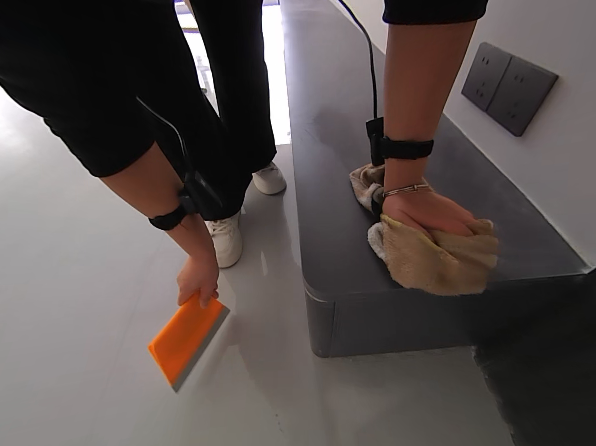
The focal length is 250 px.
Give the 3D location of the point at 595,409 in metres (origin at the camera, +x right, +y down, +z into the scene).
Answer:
(0.378, 0.237, 0.320)

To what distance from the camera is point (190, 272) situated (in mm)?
440

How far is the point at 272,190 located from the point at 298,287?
368mm

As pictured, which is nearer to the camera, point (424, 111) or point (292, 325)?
point (424, 111)

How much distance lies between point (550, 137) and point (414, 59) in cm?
24.2

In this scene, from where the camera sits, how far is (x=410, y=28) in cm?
26.2

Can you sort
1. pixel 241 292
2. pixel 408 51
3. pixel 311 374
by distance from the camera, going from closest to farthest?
pixel 408 51
pixel 311 374
pixel 241 292

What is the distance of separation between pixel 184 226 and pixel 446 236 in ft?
1.17

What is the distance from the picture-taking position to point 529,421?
1.319 feet

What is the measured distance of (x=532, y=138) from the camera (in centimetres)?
36.9

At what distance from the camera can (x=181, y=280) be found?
449mm

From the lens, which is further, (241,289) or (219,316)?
(241,289)

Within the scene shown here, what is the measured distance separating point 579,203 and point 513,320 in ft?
0.79

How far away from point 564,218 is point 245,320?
604 millimetres

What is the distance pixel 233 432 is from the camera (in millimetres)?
513

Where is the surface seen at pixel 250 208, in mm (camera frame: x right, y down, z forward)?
(-149, -46, 788)

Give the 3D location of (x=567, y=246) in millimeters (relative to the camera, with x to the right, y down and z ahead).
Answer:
(346, 30, 323)

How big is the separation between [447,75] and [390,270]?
0.22 metres

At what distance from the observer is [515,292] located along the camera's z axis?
43.6cm

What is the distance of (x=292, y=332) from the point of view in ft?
1.81

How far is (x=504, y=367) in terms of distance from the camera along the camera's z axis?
452 millimetres

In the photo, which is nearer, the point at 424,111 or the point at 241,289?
the point at 424,111

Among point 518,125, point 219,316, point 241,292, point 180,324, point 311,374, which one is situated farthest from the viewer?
point 241,292
